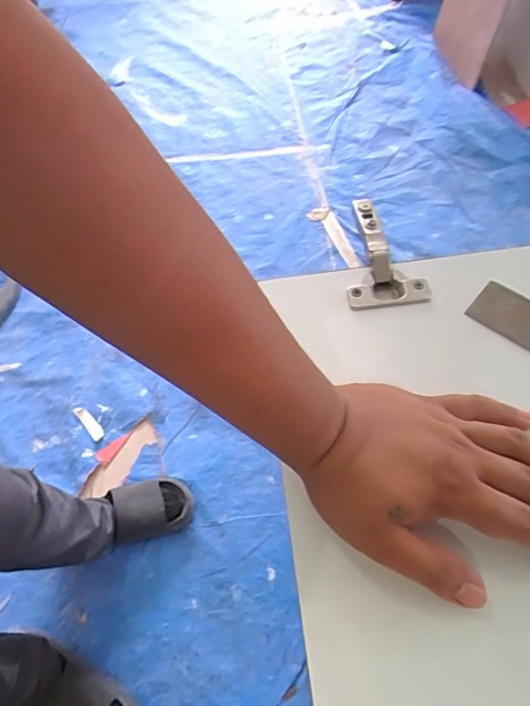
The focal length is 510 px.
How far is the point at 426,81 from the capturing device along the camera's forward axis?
175.0 cm

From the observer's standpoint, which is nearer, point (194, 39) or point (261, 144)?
point (261, 144)

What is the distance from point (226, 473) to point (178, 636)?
1.059 ft

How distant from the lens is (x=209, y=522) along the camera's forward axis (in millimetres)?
1063

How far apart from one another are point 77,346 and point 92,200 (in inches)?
47.69

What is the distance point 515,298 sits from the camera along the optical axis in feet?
1.255

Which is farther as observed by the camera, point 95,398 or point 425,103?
point 425,103

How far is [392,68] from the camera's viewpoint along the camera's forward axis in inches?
73.27

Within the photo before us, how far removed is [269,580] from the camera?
1.003m

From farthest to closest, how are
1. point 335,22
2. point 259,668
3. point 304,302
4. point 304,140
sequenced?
1. point 335,22
2. point 304,140
3. point 259,668
4. point 304,302

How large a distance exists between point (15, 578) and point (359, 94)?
1.778 meters

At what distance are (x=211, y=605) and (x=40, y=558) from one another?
350 mm

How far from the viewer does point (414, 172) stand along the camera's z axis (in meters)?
1.568

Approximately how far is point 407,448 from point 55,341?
123.2 centimetres

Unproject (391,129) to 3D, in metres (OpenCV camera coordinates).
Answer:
(0.419, -0.743, 1.680)

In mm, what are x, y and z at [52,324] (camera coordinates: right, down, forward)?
(-565, -76, 1352)

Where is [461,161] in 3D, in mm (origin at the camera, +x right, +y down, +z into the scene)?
(601, -588, 1548)

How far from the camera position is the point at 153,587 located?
3.335 feet

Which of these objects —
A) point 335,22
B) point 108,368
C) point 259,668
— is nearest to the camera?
point 259,668

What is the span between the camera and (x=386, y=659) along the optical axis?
26.9 cm

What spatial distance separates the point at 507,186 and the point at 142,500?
53.26 inches

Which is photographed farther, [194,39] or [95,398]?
[194,39]

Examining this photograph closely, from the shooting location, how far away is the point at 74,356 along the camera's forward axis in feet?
4.283
